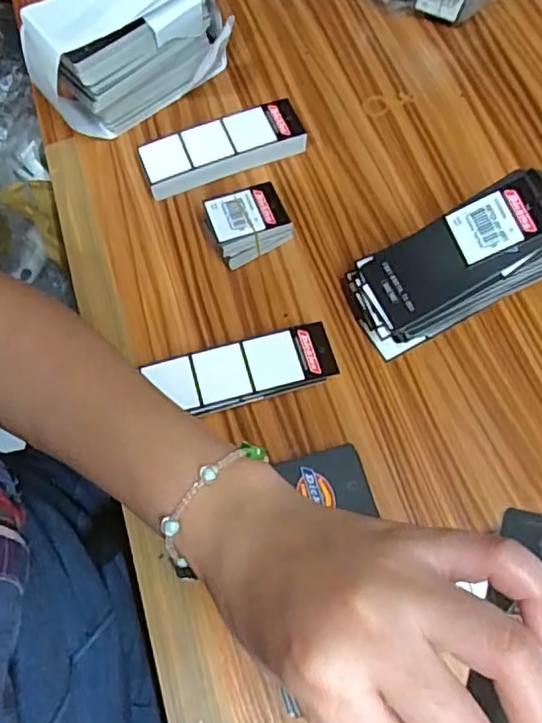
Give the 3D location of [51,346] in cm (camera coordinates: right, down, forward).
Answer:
(-10.9, -0.8, 29.6)

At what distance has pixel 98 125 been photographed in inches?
18.15

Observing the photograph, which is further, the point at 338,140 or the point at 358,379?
the point at 338,140

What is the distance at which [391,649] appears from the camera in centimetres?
17.4

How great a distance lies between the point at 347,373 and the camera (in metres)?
0.40

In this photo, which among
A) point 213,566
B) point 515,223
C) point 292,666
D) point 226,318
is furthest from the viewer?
point 226,318

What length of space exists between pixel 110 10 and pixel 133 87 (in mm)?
58

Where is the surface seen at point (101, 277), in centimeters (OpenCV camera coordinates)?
(-12.3, -6.0, 43.1)

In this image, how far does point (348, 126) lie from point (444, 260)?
0.572 feet

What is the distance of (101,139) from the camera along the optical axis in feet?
1.55

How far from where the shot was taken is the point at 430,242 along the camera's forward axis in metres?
0.39

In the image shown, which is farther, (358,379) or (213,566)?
(358,379)

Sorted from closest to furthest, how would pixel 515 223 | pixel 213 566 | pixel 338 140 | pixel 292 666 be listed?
pixel 292 666
pixel 213 566
pixel 515 223
pixel 338 140

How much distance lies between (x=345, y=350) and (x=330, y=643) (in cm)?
25.1

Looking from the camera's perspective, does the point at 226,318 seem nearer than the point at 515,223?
No

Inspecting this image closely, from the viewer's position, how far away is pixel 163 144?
1.474ft

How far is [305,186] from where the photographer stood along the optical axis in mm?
469

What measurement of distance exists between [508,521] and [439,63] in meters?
0.44

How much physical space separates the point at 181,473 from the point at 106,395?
0.06 meters

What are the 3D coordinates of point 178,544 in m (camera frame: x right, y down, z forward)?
(-0.038, 0.073, 0.244)

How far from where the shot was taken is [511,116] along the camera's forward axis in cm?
49.6

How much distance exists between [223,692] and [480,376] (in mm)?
243

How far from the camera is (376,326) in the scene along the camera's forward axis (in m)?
0.40
